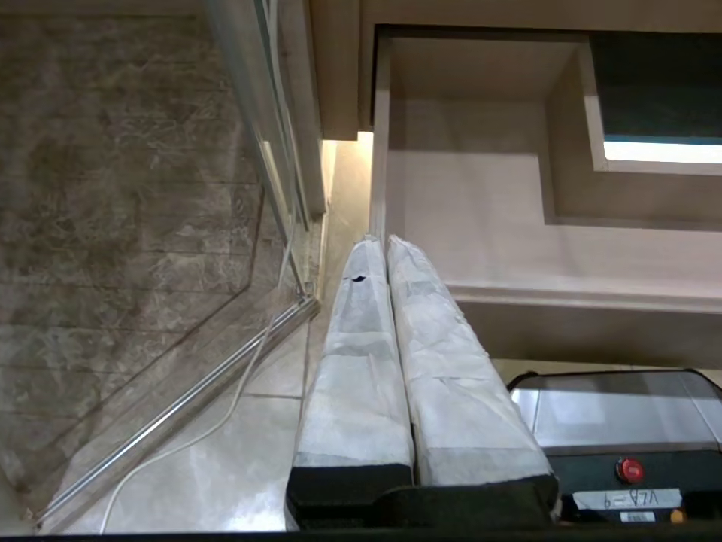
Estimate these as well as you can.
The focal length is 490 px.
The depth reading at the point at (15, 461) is 29.5 inches.
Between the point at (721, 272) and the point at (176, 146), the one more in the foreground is the point at (721, 272).
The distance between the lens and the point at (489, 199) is 27.2 inches.
